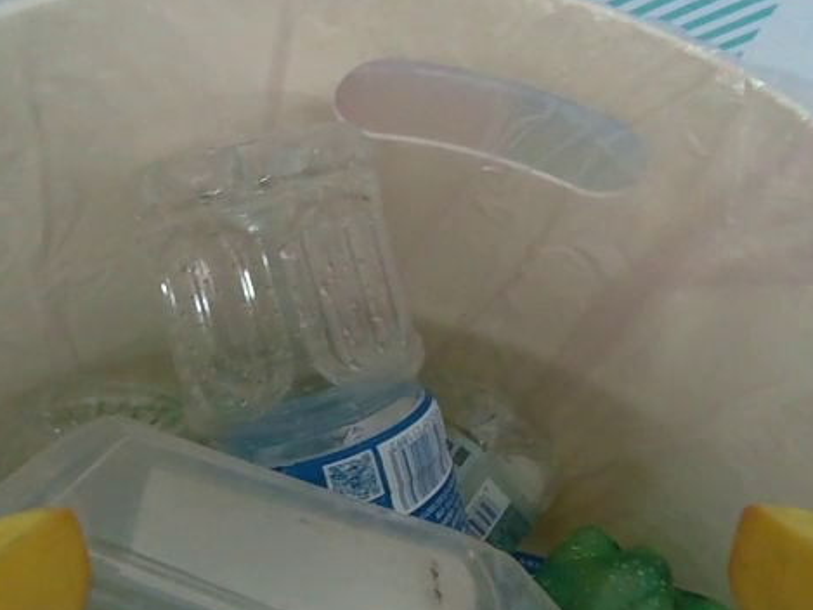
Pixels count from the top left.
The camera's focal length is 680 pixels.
you're the gripper. is the blue label @ 390,461 less than 29 millimeters from your fingertips? True or false?
False
